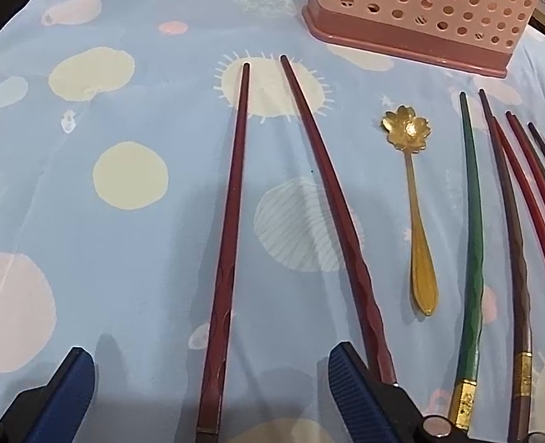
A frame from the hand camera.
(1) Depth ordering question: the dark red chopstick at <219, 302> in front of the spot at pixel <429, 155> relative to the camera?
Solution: yes
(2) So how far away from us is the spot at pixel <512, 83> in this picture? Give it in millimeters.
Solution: 285 mm
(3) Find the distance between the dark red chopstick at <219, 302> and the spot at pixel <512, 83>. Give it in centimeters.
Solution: 31.6 cm
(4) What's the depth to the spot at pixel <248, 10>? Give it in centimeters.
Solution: 27.2 cm
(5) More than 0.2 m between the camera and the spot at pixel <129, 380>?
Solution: no
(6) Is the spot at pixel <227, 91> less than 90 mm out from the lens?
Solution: no
